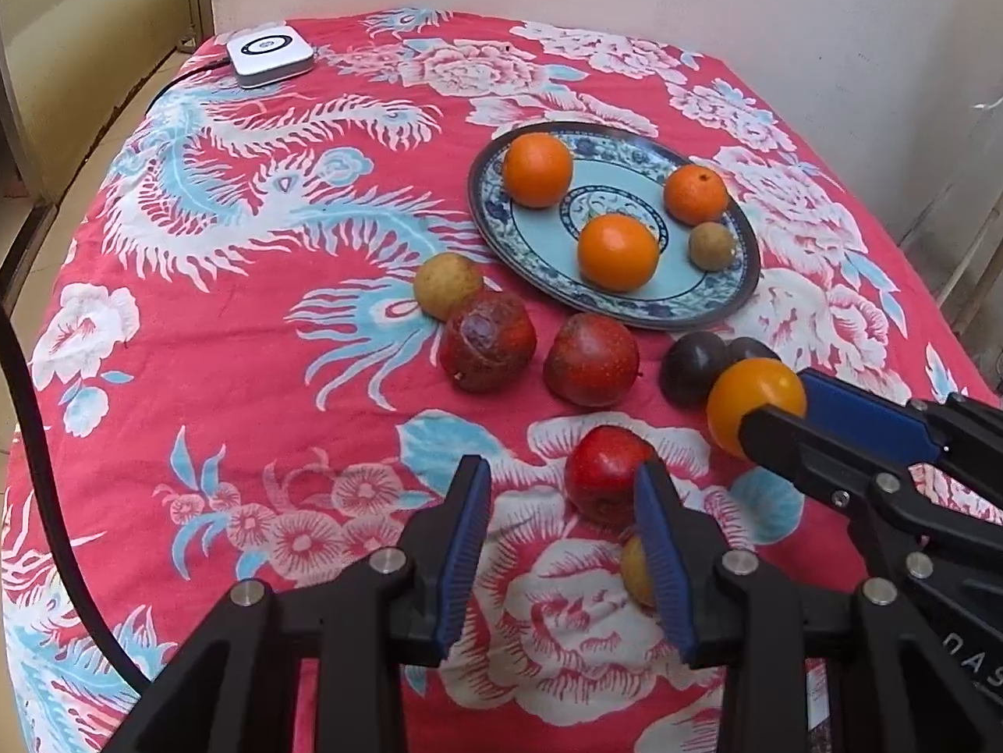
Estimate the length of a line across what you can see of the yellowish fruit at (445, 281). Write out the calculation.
Real size ≈ 2.5 cm
Edges: (419, 306), (470, 259)
Size in pixels = √((470 − 419)² + (306 − 259)²) = 69 px
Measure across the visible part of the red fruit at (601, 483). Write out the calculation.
Real size ≈ 3.0 cm
Edges: (589, 520), (621, 426)
Size in pixels = √((621 − 589)² + (520 − 426)²) = 99 px
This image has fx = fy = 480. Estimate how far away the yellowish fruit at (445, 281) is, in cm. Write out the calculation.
Depth = focal length × real size ÷ size in pixels = 480 × 2.5 ÷ 69 = 17.4 cm
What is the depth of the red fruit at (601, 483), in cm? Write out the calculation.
Depth = focal length × real size ÷ size in pixels = 480 × 3.0 ÷ 99 = 14.5 cm
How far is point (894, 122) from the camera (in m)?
0.611
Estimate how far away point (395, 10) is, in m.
0.347
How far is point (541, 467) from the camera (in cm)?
15.5
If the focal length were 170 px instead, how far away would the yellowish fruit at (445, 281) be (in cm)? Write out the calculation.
Depth = focal length × real size ÷ size in pixels = 170 × 2.5 ÷ 69 = 6.2 cm
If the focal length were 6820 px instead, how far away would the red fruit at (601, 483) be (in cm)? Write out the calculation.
Depth = focal length × real size ÷ size in pixels = 6820 × 3.0 ÷ 99 = 206.7 cm
